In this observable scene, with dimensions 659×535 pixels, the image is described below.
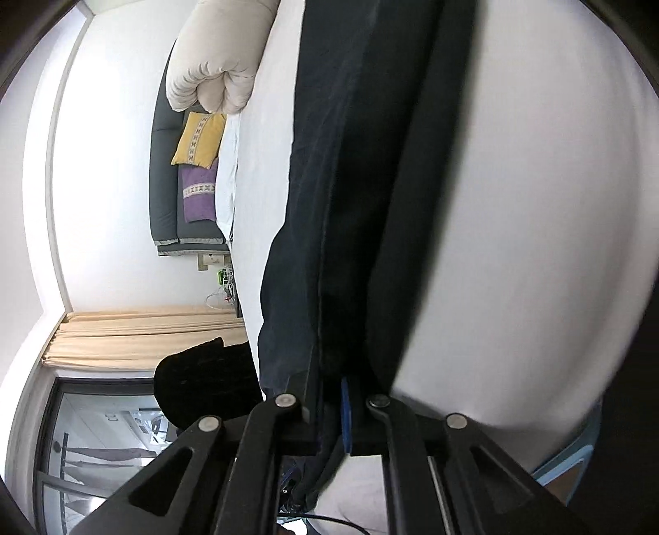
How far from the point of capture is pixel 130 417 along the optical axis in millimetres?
1341

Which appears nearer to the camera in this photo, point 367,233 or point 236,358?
point 367,233

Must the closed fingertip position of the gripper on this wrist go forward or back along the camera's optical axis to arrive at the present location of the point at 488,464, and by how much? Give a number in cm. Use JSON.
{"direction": "back", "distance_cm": 7.9}

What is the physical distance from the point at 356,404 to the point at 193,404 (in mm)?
1391

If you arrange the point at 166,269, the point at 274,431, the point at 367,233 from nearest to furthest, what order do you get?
the point at 274,431 → the point at 367,233 → the point at 166,269

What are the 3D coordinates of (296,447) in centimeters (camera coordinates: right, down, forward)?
(-1.1, 5.1, 6.8)

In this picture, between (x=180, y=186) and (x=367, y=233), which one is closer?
(x=367, y=233)

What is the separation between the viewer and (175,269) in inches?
67.82

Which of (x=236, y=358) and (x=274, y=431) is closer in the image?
(x=274, y=431)

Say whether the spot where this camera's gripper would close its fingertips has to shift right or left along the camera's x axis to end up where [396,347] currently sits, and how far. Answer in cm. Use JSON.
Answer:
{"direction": "right", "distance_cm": 2.6}

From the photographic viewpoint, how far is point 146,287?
1.646 metres

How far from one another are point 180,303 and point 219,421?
7.055 feet

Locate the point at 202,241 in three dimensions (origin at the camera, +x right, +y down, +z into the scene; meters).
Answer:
(-0.890, -0.297, 1.611)

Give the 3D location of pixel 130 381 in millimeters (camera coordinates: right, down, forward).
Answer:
(-1319, 644, 1208)

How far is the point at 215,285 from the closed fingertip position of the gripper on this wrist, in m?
2.040

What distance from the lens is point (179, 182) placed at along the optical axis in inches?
54.04

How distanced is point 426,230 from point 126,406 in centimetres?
217.4

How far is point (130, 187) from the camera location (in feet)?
4.280

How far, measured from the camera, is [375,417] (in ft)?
0.258

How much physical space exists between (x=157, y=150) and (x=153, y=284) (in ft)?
3.338

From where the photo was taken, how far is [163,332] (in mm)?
1512

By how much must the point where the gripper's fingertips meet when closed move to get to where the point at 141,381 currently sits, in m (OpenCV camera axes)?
(-1.241, 0.603, 1.124)

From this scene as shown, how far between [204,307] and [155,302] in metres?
0.435

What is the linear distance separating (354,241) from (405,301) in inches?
1.14

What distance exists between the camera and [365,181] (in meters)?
0.085

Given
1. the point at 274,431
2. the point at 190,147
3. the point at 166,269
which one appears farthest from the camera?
the point at 166,269

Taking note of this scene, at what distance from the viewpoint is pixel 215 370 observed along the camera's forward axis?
1235 millimetres
